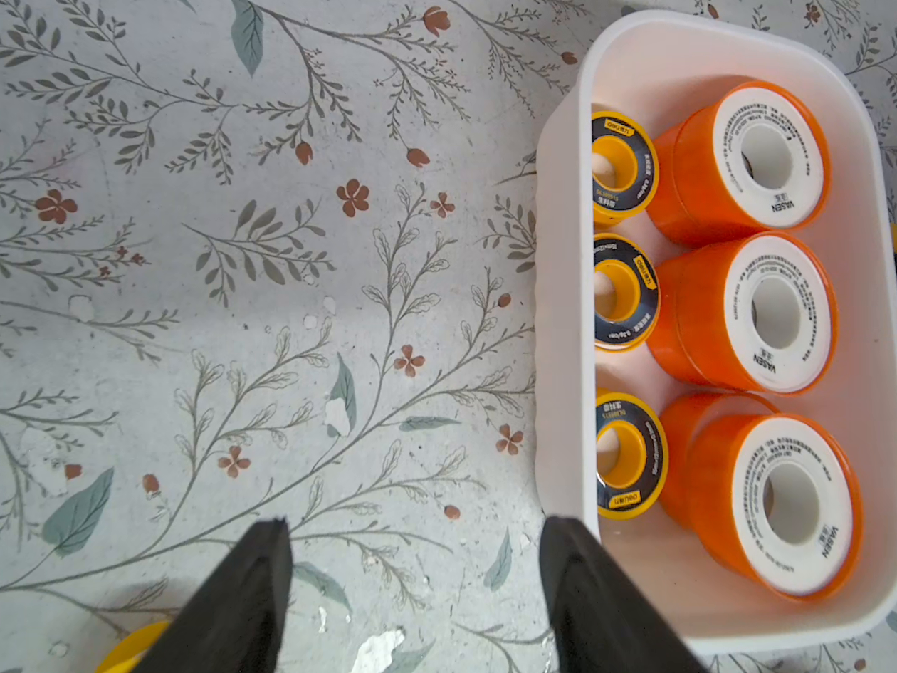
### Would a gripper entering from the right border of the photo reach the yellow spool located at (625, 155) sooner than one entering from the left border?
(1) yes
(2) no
1

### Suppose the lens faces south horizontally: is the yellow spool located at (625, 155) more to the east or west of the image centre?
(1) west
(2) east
1

